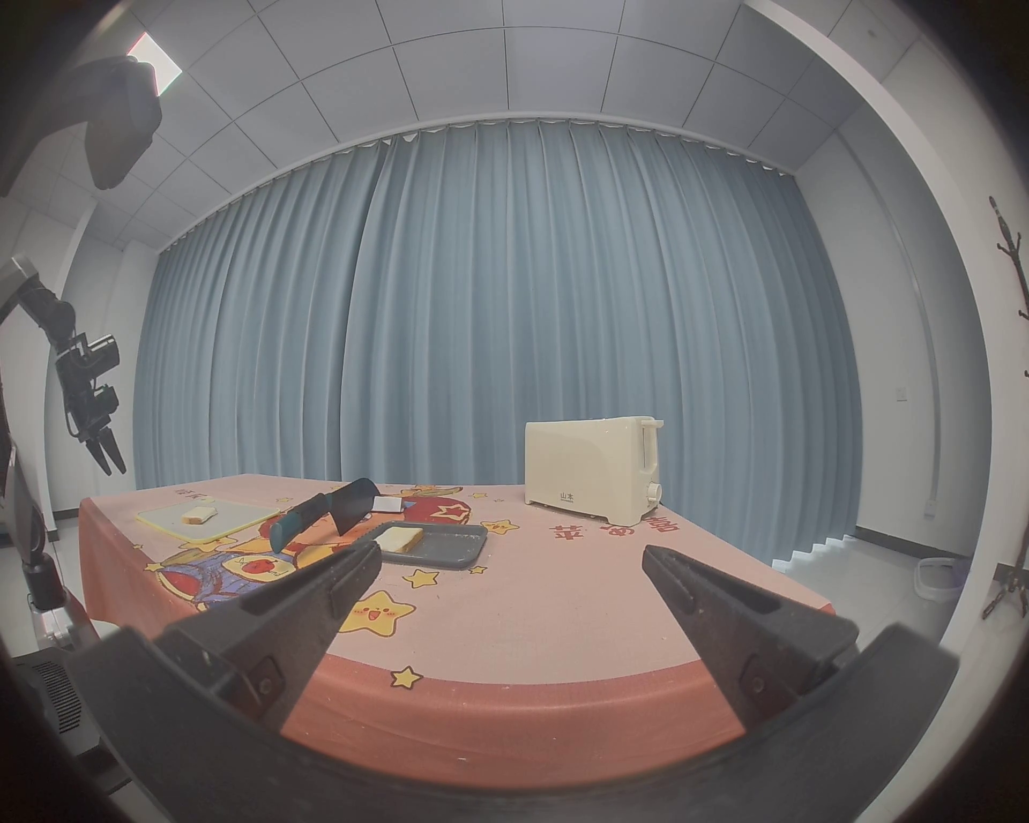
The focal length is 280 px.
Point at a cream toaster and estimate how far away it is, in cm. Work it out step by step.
Pixel: (587, 467)
Endpoints: (592, 514), (594, 419)
Span in the image = sqrt((594 - 592)^2 + (514 - 419)^2) = 95 px
Physical span: about 14.8 cm
Distance from the camera = focal length * physical span / span in the image = 280 * 14.8 / 95 = 43.6 cm
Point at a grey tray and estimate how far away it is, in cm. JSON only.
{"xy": [445, 547], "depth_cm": 32.1}
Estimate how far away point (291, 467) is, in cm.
124.9
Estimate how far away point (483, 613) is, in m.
0.197
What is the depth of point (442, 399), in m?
1.232
